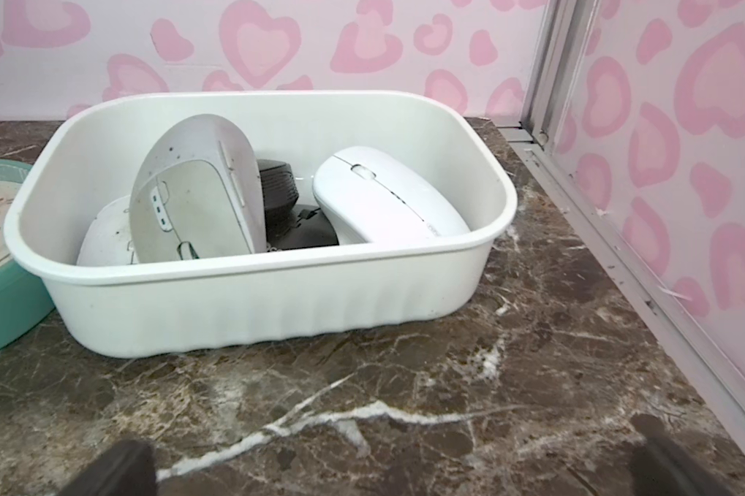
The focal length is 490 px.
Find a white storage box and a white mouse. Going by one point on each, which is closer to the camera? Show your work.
White storage box: at (211, 302), depth ~ 21.9 cm
White mouse: at (377, 199), depth ~ 27.6 cm
Depths: 21.9 < 27.6
Answer: white storage box
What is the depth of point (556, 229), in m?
0.361
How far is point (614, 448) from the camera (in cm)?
22.7
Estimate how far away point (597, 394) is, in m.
0.250
